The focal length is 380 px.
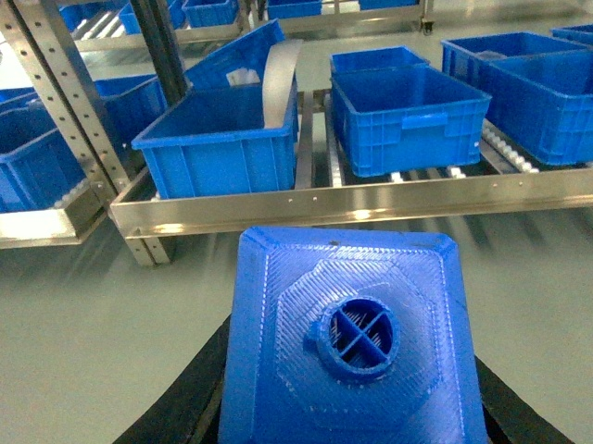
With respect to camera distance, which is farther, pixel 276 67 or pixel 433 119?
pixel 276 67

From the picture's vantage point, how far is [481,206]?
0.88 meters

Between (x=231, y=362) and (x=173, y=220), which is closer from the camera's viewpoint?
(x=231, y=362)

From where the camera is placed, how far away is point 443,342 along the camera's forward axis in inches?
2.58

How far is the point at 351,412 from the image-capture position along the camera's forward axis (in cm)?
6.3

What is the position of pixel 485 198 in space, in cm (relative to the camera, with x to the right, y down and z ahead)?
(42.8, -7.9, 87.6)

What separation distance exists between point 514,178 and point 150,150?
824 mm

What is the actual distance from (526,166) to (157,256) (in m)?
1.12

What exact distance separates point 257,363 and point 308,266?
1.9cm

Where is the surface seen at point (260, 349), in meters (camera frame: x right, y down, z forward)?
(-0.007, 0.020, 0.063)

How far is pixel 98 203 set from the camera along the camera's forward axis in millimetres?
1060

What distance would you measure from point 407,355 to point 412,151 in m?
0.91

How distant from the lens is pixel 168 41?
1.40m

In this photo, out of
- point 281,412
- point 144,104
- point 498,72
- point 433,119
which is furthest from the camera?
point 144,104

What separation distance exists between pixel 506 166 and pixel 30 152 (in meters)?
1.17

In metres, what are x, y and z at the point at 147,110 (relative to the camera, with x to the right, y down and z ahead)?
(-0.616, -0.480, 1.470)

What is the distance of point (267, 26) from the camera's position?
122.3 centimetres

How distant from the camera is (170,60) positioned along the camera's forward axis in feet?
4.71

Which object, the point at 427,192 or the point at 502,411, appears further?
the point at 427,192

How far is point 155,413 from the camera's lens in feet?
0.20

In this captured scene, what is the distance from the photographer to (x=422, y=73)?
1.19m

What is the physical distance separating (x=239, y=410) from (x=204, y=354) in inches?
0.59

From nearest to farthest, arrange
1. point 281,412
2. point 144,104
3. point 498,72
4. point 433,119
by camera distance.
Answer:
point 281,412, point 433,119, point 498,72, point 144,104
